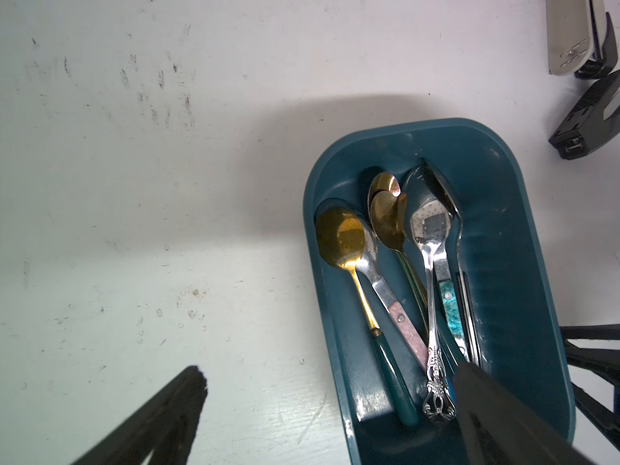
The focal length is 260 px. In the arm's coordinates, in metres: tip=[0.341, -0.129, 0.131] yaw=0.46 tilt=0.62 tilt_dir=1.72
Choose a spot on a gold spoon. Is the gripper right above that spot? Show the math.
Gold spoon: at (340, 231)
Where the gripper would land: (300, 312)
Offset right in the picture ≈ 0.030 m
Offset up in the picture ≈ 0.062 m
Picture right, in the arm's axes = (cos(yaw), sin(yaw)) = (cos(0.46), sin(0.46)) = (0.896, 0.444)
Picture up, in the arm's axes = (-sin(yaw), cos(yaw)) = (-0.444, 0.896)
Move = offset right · picture right + offset up · picture up = 0.030 · (0.896, 0.444) + 0.062 · (-0.444, 0.896) = (-0.001, 0.069) m
Goal = tip + move = (0.341, -0.129) + (-0.001, 0.069) = (0.340, -0.060) m
Length of the move = √((-0.001)² + 0.069²) = 0.069 m
Lined up (within 0.02 m)? 0.069 ≥ 0.02, so no
